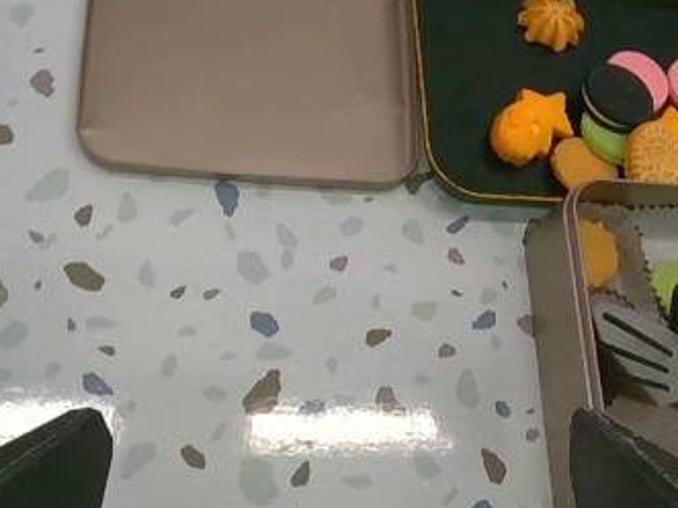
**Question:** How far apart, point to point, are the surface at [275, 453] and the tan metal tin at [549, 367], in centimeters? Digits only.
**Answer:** 15.0

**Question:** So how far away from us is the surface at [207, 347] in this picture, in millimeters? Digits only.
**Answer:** 401

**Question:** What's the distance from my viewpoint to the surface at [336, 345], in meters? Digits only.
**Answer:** 0.414

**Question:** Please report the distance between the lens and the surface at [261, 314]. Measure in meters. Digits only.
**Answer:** 0.413

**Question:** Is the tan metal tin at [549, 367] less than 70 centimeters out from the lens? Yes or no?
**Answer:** yes

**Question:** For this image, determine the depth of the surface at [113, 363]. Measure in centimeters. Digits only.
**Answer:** 39.0

